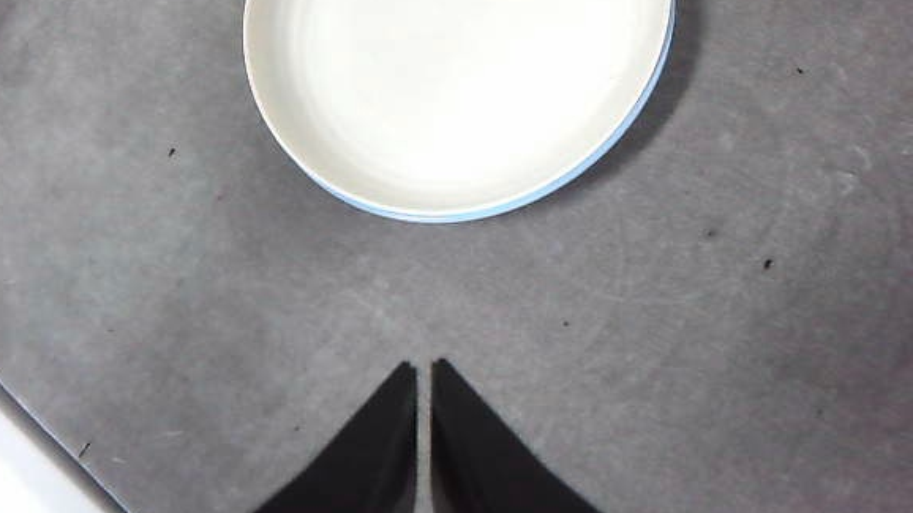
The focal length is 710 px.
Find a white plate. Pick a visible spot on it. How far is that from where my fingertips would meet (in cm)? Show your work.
Where the fingertips would meet: at (425, 384), depth ≈ 12.3 cm
White plate: at (458, 18), depth ≈ 35.8 cm
Ahead = object depth - fingertip depth = 35.8 - 12.3 = 23.5 cm
Right of the fingertips ≈ 1.8 cm
Down from the fingertips ≈ -12.8 cm
Distance = √(ahead² + right² + down²) = √(23.5² + 1.8² + (-12.8)²) = 26.8 cm
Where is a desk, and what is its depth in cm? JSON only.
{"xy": [785, 360], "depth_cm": 28.1}
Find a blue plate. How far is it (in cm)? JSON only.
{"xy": [637, 101], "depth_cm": 29.7}
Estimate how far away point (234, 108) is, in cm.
39.3
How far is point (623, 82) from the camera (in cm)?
31.4
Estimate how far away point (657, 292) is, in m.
0.301
